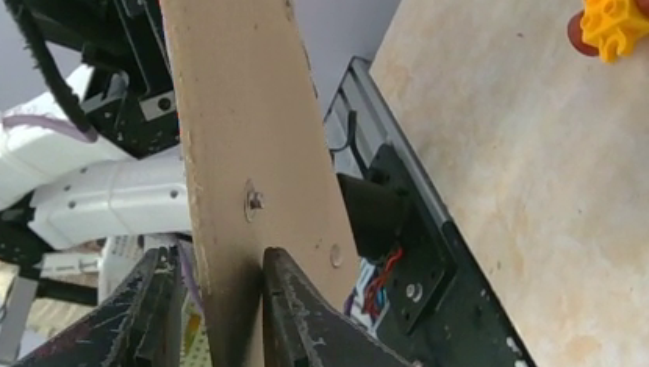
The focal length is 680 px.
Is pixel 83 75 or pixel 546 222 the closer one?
pixel 546 222

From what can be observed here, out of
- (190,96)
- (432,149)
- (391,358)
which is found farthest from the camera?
(432,149)

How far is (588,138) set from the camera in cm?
40.2

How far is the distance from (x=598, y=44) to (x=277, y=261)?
11.91 inches

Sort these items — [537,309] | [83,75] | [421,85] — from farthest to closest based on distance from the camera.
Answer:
[421,85] → [83,75] → [537,309]

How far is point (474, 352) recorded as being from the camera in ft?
1.45

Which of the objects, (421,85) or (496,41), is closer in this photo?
(496,41)

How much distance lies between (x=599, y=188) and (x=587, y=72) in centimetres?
7.7

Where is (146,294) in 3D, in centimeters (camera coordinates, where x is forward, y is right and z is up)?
(10.8, -2.9, -1.8)

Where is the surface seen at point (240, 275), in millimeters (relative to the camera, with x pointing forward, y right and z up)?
(144, -18, -20)

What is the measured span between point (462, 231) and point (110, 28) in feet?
0.92

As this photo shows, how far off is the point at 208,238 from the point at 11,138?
1.364 feet

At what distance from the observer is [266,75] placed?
18.2 cm

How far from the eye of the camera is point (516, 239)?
1.432 feet

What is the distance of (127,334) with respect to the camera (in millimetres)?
91

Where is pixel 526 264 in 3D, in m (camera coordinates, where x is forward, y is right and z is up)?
(0.422, 0.118, -0.048)

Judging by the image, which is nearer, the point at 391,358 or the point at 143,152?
the point at 391,358

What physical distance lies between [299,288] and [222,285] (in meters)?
0.03

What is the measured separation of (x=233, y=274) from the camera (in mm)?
142

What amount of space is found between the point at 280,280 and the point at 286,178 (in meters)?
0.06

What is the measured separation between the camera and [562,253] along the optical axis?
0.40m

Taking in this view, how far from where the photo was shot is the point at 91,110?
42.3cm

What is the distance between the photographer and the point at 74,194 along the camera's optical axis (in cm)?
55.1
